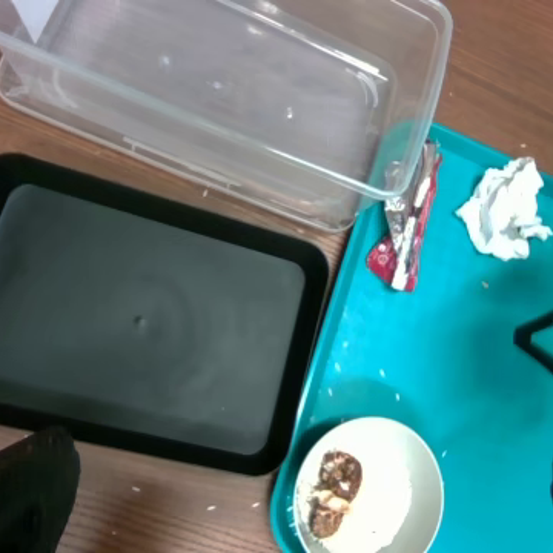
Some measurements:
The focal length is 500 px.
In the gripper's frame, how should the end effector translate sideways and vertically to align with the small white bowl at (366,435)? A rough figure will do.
Right: 4 cm; down: 22 cm

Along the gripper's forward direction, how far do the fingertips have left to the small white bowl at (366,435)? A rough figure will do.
24 cm

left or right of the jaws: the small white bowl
Right

